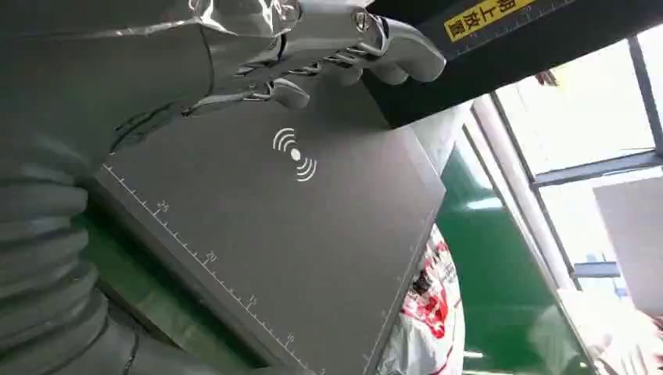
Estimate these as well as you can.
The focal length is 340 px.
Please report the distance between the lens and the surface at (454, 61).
about 11 inches
